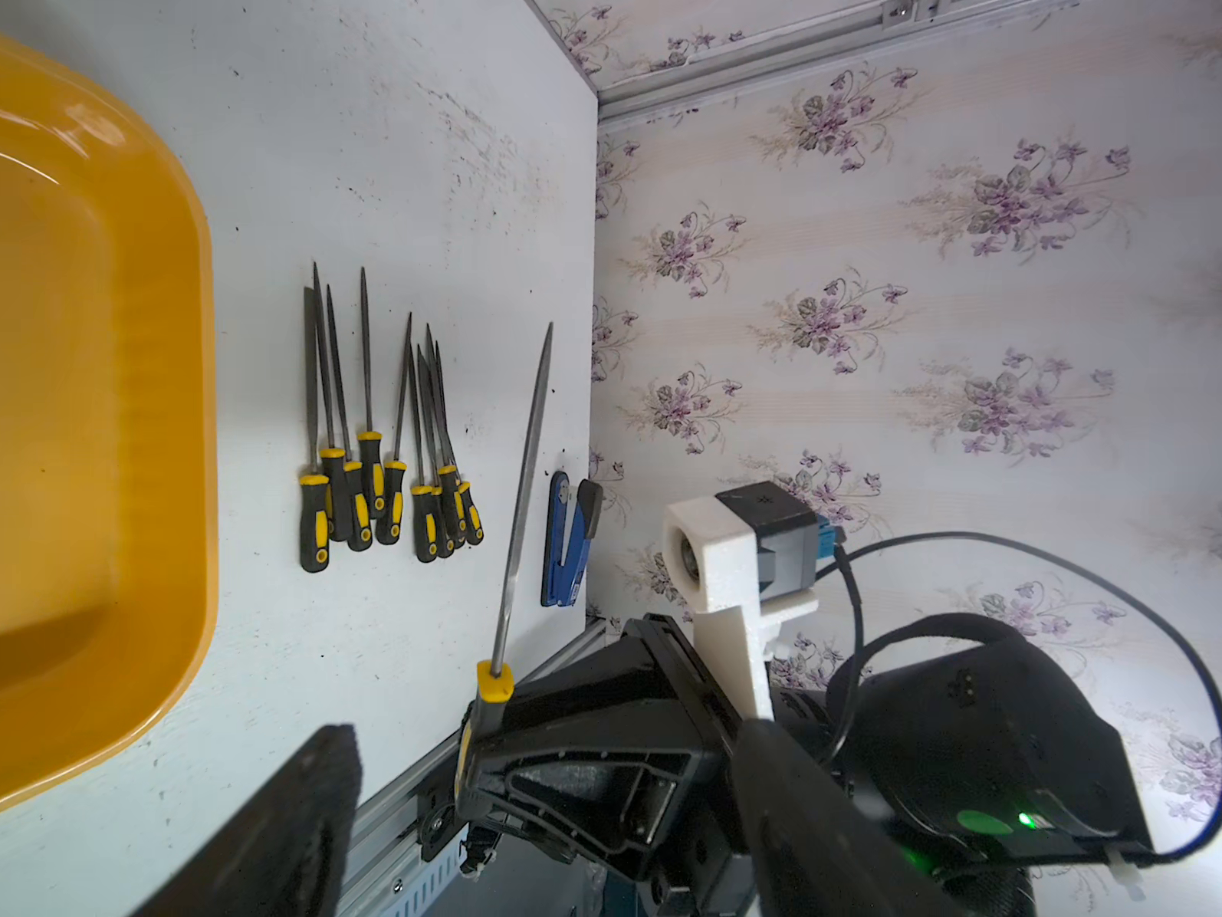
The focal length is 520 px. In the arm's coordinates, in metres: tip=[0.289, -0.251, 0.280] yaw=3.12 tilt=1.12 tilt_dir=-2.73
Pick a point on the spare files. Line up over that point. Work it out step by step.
Spare files: at (381, 478)
Going straight down, the gripper lands at: (4, 556)
Error right in the picture ≈ 0.202 m
Error up in the picture ≈ 0.010 m
Picture right, in the arm's axes = (cos(yaw), sin(yaw)) = (cos(3.12), sin(3.12)) = (-1.000, 0.022)
Picture up, in the arm's axes = (-sin(yaw), cos(yaw)) = (-0.022, -1.000)
Move = error right × picture right + error up × picture up = 0.202 × (-1.000, 0.022) + 0.010 × (-0.022, -1.000) = (-0.202, -0.006) m
Goal = tip + move = (0.289, -0.251) + (-0.202, -0.006) = (0.087, -0.257) m
Length of the move = √((-0.202)² + (-0.006)²) = 0.202 m
Lined up before the move (within 0.02 m)? 0.202 ≥ 0.02, so no
